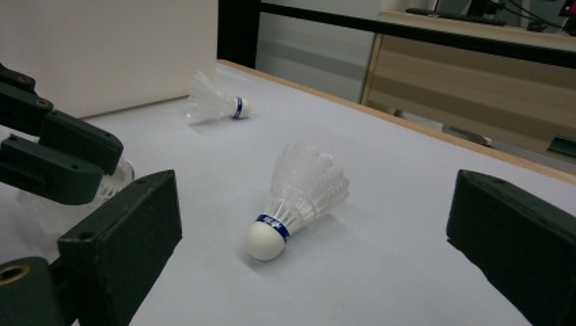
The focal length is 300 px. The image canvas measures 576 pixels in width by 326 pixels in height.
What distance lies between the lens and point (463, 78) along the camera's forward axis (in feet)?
4.09

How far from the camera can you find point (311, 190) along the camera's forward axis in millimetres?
203

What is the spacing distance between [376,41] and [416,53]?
7.66 inches

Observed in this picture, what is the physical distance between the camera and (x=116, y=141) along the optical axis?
0.17 m

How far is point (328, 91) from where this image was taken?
5.405ft

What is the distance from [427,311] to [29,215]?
0.27 m

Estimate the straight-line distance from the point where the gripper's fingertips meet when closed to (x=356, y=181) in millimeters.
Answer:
187

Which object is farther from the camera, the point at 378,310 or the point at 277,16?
the point at 277,16

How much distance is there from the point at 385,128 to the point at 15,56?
1.395 feet

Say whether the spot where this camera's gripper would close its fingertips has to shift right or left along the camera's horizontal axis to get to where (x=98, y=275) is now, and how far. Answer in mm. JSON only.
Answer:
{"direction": "left", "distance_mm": 45}

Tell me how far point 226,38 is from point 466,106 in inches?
44.08

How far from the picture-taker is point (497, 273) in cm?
7.5

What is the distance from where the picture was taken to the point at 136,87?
370mm

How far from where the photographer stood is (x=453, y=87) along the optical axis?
1.28m

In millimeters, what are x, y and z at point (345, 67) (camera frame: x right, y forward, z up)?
(302, 1530, 495)

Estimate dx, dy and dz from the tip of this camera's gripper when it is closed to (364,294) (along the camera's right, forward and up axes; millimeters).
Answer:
(38, 67, -74)

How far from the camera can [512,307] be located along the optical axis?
7.17 inches

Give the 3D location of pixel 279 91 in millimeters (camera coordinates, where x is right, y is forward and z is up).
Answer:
(-15, 517, 124)

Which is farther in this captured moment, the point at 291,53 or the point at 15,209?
the point at 291,53

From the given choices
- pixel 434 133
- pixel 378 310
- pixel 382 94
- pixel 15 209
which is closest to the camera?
pixel 378 310

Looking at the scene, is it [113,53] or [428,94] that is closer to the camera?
[113,53]

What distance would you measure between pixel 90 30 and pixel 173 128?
0.416ft

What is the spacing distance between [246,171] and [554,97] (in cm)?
132.4

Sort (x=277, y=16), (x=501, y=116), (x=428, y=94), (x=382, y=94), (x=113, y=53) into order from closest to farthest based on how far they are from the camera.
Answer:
(x=113, y=53), (x=501, y=116), (x=428, y=94), (x=382, y=94), (x=277, y=16)

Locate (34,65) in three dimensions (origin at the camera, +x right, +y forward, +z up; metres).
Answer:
(-0.247, 0.286, 0.094)

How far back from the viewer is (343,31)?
58.09 inches

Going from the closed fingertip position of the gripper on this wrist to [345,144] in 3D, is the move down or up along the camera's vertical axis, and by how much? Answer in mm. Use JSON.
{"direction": "up", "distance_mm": 28}
